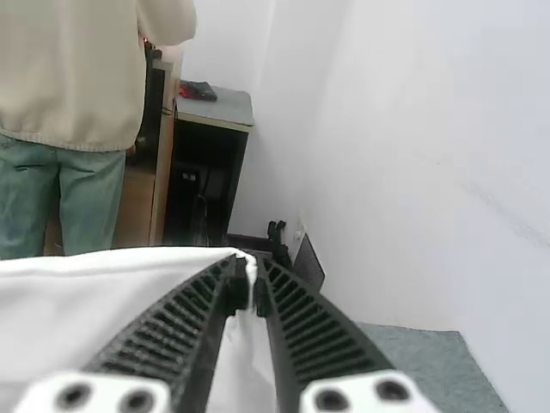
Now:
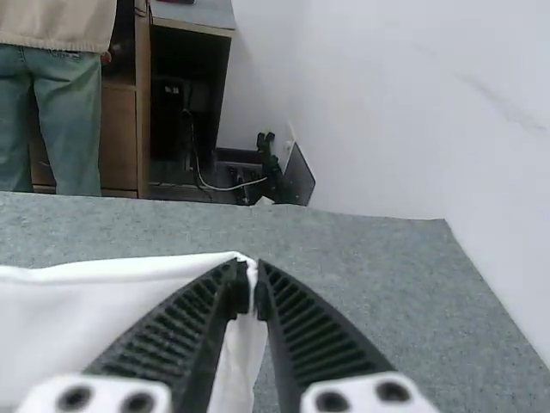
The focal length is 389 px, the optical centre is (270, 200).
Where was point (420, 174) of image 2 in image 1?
[431, 279]
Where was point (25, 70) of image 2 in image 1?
[54, 161]
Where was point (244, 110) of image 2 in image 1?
[257, 198]
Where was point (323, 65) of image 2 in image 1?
[334, 163]
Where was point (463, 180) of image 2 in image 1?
[475, 290]
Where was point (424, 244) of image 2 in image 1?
[437, 359]
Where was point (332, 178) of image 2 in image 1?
[342, 273]
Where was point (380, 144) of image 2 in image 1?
[390, 244]
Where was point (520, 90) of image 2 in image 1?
[526, 207]
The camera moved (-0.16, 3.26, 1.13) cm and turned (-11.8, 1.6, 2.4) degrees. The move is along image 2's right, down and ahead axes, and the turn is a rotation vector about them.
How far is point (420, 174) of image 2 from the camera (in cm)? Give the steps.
Match in image 1: (431, 279)
Lens distortion: small
With the camera's turn undone = (431, 279) rotated by (11.8, -1.6, -2.4) degrees = (417, 191)
Disparity in y = 191 - 174 = 17 px
Pixels from centre = 191 - 200 = -9 px
Depth = (focal length × move down - pixels from centre × move ahead) / disparity = (389 × 3.26 - (-9) × 1.13) / 17 = (1268.14 - (-10.17)) / 17 = 1278.31 / 17 = 75.2 cm
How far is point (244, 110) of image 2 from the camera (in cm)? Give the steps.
Match in image 1: (257, 198)
Lens distortion: small
With the camera's turn undone = (257, 198) rotated by (11.8, -1.6, -2.4) degrees = (244, 117)
Disparity in y = 117 - 110 = 7 px, too small to triangulate
Depth ≈ 199.4 cm
